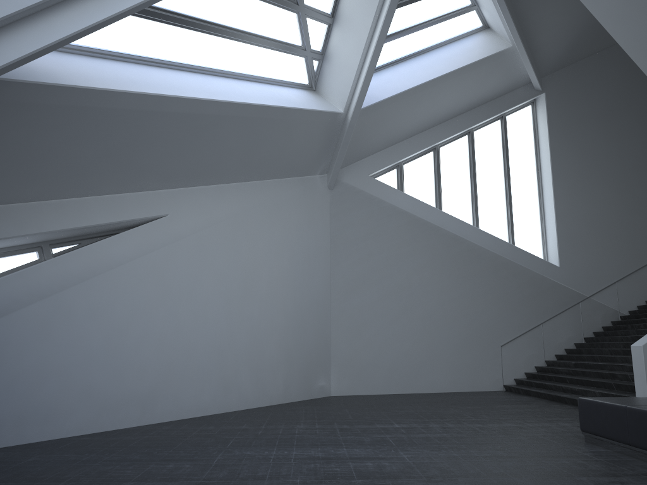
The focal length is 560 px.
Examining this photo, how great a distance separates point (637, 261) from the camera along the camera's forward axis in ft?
61.0

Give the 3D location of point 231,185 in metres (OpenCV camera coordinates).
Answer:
(-1.98, -1.22, 12.06)

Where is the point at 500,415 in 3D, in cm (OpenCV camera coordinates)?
(324, 318, 1028)

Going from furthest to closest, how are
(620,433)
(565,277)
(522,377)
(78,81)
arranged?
(565,277), (522,377), (78,81), (620,433)

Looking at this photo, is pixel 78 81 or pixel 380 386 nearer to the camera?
pixel 78 81

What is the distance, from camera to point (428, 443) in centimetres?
736

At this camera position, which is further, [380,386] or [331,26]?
[380,386]

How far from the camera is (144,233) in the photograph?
31.9 feet

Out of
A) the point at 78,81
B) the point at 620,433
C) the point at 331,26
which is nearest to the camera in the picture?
the point at 620,433

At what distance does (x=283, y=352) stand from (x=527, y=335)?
316 inches

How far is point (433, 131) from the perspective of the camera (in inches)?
670

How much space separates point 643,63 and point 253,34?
7776 millimetres

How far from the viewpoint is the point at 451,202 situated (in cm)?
1749

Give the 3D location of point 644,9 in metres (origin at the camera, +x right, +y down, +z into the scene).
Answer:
(5.66, -4.10, 9.88)

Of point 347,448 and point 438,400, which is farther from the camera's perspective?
point 438,400

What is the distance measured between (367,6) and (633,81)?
42.3 feet

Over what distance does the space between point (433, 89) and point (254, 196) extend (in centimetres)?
631

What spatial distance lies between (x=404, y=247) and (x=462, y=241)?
6.34ft

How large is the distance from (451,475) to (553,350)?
1283 cm

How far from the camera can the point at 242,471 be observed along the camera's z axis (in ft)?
18.9

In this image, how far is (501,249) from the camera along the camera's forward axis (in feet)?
55.8

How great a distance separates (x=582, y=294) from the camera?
17655mm

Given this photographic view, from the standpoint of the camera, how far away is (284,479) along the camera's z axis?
541cm
